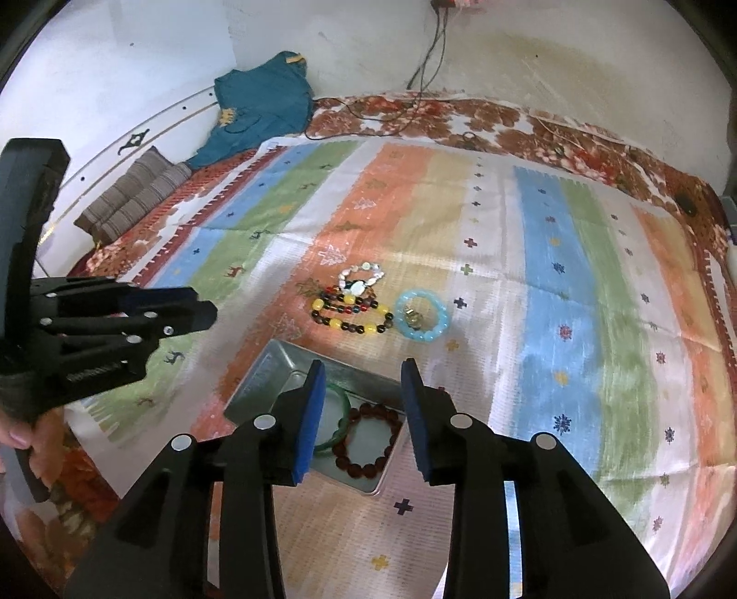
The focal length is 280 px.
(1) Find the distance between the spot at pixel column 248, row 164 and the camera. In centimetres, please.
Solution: It's 69.1 centimetres away.
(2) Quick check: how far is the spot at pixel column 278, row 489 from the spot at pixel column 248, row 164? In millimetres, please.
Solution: Close to 785 millimetres.
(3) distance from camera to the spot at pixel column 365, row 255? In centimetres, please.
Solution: It's about 40.0 centimetres away.
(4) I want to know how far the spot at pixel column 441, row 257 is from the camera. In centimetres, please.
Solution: It's roughly 37.7 centimetres from the lens.
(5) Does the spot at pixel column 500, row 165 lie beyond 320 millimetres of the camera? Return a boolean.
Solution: true
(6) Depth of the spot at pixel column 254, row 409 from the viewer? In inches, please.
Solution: Looks like 9.4 inches.
